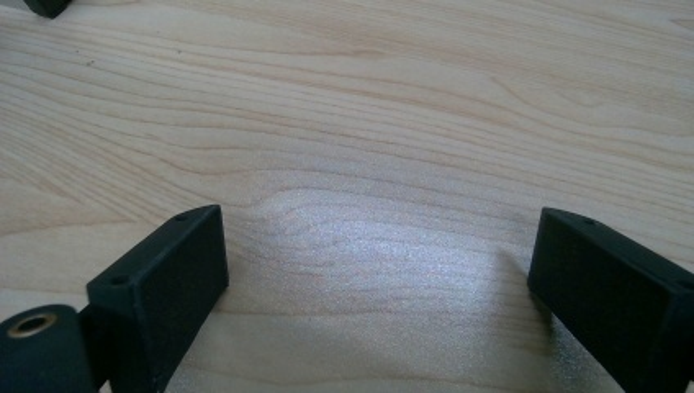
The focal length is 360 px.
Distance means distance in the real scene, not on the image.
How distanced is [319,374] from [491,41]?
0.339 ft

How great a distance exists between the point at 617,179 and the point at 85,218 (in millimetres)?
125

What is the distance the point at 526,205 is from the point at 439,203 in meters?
0.020

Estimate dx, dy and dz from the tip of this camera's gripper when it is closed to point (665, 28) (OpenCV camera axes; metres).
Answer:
(0.094, -0.061, 0.002)

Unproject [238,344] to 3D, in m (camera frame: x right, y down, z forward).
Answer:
(-0.020, 0.028, 0.067)

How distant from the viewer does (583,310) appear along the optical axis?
59 millimetres

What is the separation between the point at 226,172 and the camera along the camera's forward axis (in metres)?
0.084

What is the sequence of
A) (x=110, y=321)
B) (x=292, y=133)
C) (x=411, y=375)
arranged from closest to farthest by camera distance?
(x=110, y=321) < (x=411, y=375) < (x=292, y=133)

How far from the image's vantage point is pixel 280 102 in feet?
0.310

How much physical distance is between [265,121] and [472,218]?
5.6 centimetres

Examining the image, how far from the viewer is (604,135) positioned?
0.093 metres

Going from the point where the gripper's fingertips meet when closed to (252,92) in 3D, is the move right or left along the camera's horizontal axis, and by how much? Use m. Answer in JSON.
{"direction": "left", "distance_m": 0.034}

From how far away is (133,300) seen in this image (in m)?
0.044

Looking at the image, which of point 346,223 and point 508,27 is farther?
point 508,27

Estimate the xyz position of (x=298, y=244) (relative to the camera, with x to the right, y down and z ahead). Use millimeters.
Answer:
(-10, 10, 76)

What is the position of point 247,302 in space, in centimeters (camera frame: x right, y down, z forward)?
(-1.9, 2.1, 7.0)

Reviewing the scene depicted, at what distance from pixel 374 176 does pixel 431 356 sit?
0.041 meters

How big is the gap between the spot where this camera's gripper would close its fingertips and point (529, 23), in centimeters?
7.9

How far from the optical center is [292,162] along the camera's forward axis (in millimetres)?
86

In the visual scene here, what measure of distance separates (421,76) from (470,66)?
0.051 feet

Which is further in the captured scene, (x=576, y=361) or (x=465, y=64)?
(x=465, y=64)

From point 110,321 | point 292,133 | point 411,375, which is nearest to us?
point 110,321

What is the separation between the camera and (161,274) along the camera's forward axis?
48mm

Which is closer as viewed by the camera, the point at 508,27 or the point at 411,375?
the point at 411,375

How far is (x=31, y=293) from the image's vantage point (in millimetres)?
70

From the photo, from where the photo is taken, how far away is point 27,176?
0.082 m

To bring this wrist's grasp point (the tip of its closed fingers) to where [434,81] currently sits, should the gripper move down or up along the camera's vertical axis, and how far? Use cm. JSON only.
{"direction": "up", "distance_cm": 3.9}
